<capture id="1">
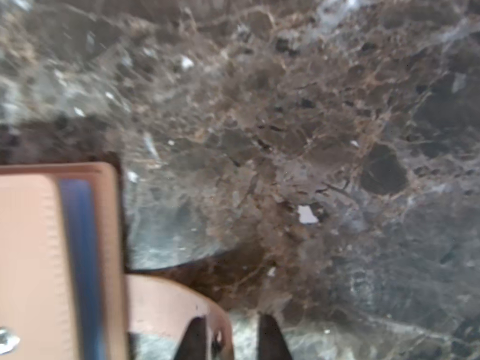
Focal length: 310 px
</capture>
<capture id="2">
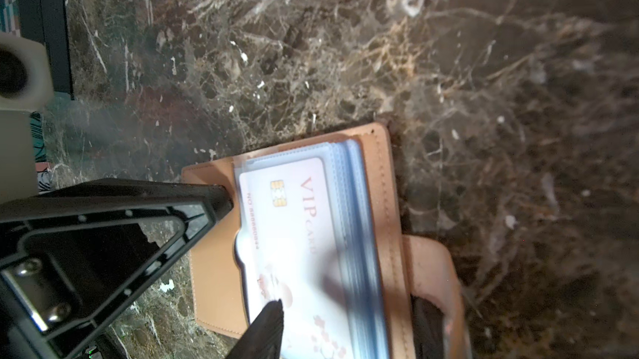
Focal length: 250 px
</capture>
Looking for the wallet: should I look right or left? right
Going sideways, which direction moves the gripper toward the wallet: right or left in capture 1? left
